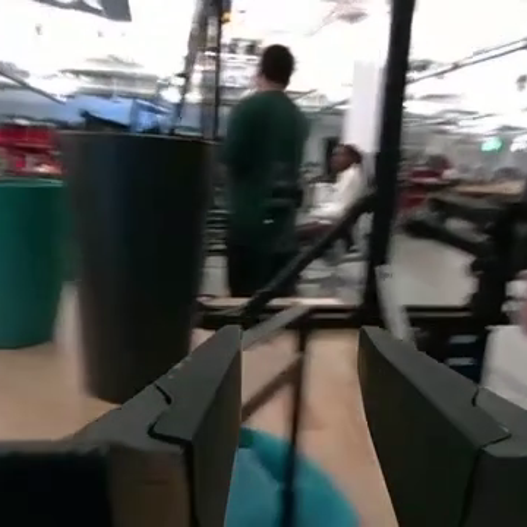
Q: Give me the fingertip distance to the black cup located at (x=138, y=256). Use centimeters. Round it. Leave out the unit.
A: 13
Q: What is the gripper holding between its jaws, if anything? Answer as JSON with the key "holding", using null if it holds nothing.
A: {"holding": null}
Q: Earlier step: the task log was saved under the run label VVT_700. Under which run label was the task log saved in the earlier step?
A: VVT_700
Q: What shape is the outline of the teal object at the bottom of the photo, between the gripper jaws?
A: Round
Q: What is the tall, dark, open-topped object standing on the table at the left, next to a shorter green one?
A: A black cup
